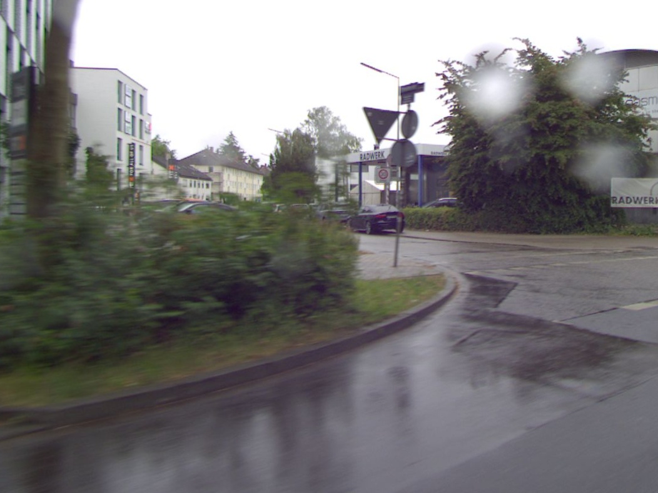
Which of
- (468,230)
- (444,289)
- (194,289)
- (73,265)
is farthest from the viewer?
(468,230)

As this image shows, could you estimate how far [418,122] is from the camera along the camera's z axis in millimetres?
12680

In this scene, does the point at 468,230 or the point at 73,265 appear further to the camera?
the point at 468,230

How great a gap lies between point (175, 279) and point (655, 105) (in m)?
32.9

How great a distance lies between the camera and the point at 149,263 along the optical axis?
20.7 feet

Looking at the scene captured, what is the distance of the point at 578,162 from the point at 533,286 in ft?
56.4

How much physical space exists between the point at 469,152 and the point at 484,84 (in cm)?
387

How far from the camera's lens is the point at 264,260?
265 inches

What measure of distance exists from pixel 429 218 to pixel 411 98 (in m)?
19.1

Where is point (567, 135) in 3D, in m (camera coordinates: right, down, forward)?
(9.74, -4.30, 24.27)

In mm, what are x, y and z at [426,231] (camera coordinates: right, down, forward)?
(4685, -677, 29247)

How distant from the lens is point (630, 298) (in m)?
8.59

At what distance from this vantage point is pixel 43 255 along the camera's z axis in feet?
20.0

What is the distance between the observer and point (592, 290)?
934 centimetres

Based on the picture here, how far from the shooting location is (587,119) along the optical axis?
79.4 feet

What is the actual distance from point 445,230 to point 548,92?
27.0 ft

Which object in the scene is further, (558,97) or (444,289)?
(558,97)

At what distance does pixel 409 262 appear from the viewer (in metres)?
13.3

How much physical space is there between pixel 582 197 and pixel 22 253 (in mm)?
24462

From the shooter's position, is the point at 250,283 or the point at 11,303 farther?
the point at 250,283

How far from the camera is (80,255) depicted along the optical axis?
20.5ft

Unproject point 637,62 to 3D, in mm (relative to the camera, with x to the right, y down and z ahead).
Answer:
(17387, -9922, 32794)

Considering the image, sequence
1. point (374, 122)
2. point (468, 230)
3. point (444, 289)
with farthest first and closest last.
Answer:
point (468, 230)
point (374, 122)
point (444, 289)
